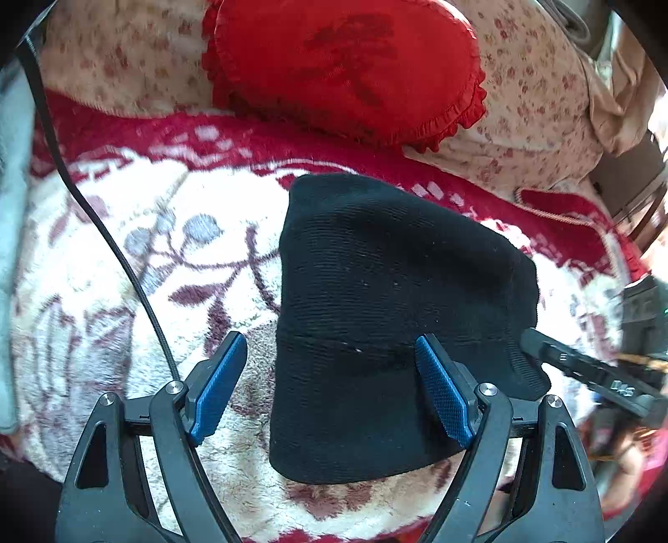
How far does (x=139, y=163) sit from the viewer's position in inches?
6.94

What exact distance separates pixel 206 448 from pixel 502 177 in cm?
65.7

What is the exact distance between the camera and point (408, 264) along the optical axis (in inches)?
5.14

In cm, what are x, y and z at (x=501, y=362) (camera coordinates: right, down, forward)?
(11.3, 5.9, 13.6)

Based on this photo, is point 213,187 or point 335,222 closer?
point 335,222

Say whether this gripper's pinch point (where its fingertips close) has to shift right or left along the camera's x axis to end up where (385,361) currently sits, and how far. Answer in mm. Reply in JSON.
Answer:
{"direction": "right", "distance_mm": 25}

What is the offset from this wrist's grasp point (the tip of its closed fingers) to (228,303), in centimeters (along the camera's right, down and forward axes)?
(-6.1, -1.7, 1.5)

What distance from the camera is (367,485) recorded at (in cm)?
12.4

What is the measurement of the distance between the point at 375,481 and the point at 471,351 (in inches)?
4.13

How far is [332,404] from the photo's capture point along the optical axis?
100 mm

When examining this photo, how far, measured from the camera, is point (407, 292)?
0.127 meters

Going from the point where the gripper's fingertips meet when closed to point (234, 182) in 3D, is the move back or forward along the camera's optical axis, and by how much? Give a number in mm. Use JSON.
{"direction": "forward", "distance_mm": 60}

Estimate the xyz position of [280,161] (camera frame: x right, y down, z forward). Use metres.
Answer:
(-0.047, -0.105, 0.221)

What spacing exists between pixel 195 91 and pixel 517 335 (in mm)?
505

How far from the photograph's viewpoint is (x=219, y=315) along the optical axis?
0.462 ft

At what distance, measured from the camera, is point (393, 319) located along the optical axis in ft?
0.387

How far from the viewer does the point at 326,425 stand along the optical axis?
96 millimetres

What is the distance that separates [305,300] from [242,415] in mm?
77

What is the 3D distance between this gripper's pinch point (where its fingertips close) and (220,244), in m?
0.096

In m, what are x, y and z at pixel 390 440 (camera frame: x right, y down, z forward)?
(0.027, 0.075, 0.095)

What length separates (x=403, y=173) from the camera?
27.8 centimetres

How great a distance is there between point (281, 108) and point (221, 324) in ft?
0.896

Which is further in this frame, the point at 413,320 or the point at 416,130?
the point at 416,130

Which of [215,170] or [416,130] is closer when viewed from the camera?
[215,170]

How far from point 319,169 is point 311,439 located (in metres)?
0.217

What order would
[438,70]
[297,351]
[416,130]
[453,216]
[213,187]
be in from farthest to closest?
1. [416,130]
2. [438,70]
3. [213,187]
4. [453,216]
5. [297,351]

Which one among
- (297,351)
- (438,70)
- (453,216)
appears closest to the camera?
(297,351)
